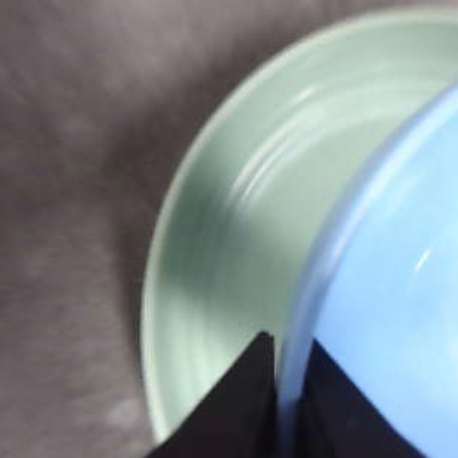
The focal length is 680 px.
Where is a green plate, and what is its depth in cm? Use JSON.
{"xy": [269, 164], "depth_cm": 21.8}
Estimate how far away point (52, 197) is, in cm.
20.9
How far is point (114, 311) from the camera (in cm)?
20.7
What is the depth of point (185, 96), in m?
0.225
